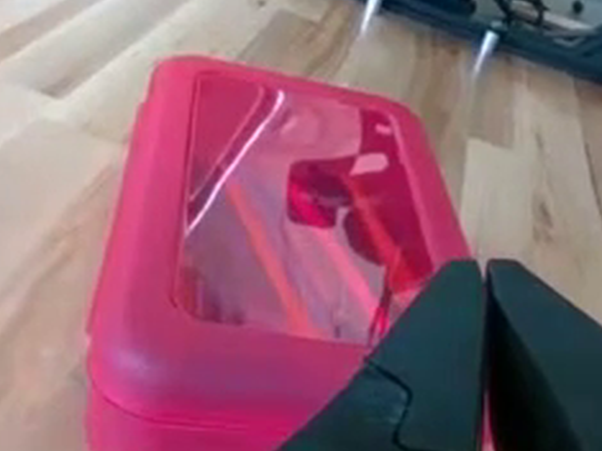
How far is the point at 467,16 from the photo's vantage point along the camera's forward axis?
2.336 ft

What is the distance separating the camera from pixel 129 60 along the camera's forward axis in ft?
1.69

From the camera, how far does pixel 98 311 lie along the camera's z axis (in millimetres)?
262

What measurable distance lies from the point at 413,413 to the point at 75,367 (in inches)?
10.28

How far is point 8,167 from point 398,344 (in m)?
0.35

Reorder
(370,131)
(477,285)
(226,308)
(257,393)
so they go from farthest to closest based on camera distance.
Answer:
(370,131) > (226,308) > (257,393) > (477,285)

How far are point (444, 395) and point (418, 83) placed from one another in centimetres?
55.7

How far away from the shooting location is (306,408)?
251 mm

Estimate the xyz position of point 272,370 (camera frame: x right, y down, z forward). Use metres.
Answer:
(-0.007, 0.042, 0.250)

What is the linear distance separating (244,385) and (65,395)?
82 millimetres

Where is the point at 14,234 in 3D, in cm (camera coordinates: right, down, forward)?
(-11.6, 0.3, 36.1)

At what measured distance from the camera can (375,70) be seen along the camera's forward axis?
60.4 cm

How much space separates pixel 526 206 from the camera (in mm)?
490

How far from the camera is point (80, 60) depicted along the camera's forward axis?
49.9 centimetres

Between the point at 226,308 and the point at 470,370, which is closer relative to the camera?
the point at 470,370

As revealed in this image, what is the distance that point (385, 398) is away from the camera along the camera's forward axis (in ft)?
0.23

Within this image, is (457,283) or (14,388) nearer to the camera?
(457,283)

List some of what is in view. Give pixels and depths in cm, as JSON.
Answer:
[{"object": "box", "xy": [277, 247], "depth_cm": 36.5}]
